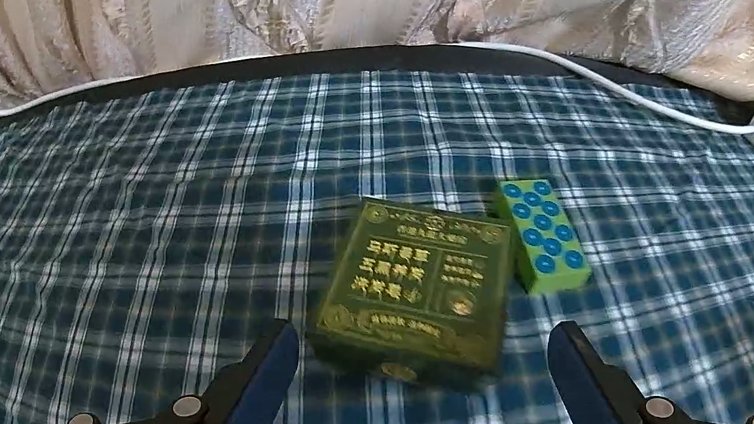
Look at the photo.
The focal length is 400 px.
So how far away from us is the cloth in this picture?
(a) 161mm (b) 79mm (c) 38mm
a
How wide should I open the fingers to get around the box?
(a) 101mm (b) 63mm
b
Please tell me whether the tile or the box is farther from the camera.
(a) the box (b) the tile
b
